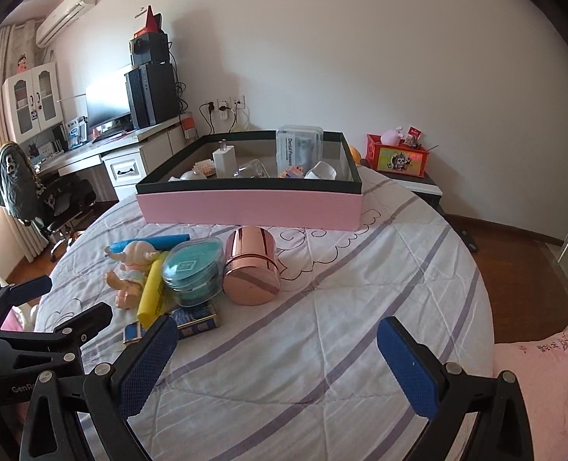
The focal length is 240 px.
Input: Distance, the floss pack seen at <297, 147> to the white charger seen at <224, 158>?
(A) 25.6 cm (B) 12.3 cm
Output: B
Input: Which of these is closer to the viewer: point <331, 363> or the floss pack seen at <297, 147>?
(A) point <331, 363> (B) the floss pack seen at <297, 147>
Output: A
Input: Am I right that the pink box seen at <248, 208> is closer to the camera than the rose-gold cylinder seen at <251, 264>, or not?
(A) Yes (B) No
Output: B
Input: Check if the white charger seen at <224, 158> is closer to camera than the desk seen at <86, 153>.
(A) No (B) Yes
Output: B
